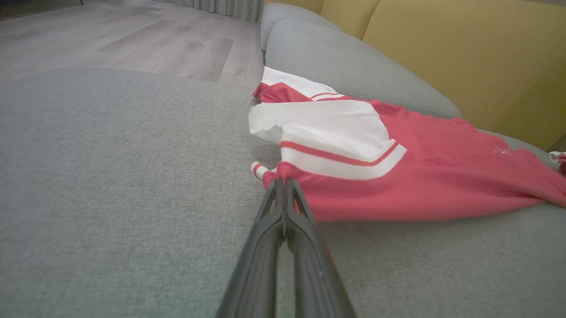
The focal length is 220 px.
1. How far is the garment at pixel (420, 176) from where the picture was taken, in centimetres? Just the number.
18.3
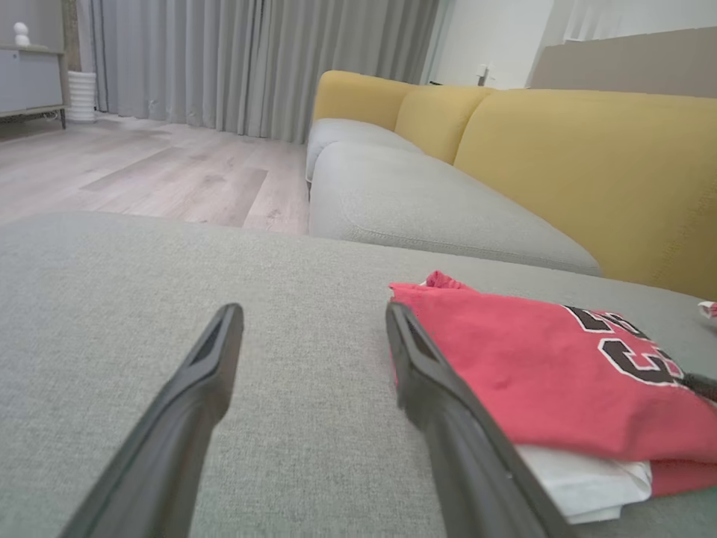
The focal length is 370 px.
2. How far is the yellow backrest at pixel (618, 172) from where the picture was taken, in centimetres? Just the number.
85.4
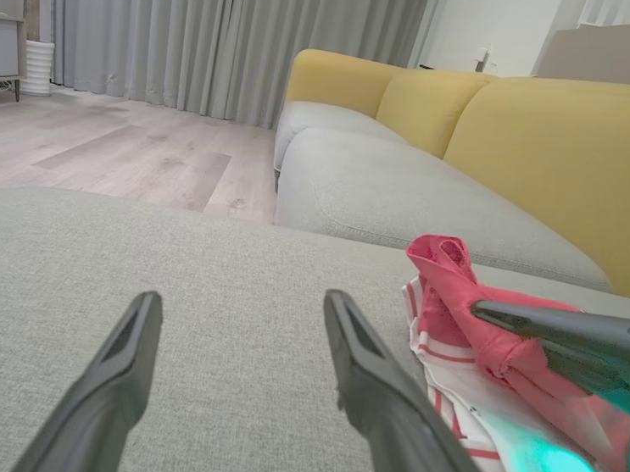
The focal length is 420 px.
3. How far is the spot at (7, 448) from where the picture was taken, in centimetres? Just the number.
15.9
